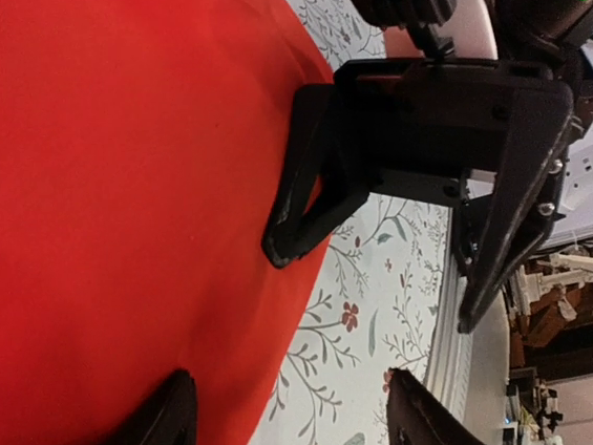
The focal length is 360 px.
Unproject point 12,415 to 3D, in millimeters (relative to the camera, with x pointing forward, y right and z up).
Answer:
(53, -61, -43)

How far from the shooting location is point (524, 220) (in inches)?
4.73

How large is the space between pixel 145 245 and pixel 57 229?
0.082 feet

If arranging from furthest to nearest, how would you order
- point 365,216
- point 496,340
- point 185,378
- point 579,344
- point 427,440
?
point 579,344 > point 496,340 > point 365,216 > point 185,378 > point 427,440

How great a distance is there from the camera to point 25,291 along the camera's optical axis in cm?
6.2

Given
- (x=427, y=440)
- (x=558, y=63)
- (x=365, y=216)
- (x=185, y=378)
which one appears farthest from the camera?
(x=365, y=216)

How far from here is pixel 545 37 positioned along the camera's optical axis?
0.139m

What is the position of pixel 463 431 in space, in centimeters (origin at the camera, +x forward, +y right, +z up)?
(6.2, 3.6, -4.5)

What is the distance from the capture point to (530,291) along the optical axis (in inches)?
45.37

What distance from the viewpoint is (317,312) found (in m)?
0.170

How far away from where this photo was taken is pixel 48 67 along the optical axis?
2.91 inches

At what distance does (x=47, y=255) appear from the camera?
0.222 feet

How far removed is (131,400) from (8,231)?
50mm

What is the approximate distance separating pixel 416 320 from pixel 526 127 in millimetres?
209

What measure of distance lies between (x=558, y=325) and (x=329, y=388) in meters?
4.879

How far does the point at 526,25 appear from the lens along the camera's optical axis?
138mm

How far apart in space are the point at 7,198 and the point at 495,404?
0.710 meters

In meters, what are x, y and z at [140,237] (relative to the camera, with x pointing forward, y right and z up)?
(0.089, -0.041, -0.004)

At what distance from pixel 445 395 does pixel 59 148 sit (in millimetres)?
353

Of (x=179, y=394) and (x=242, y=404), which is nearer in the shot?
(x=179, y=394)

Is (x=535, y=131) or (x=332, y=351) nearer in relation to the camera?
(x=535, y=131)

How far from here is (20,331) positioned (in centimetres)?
5.9
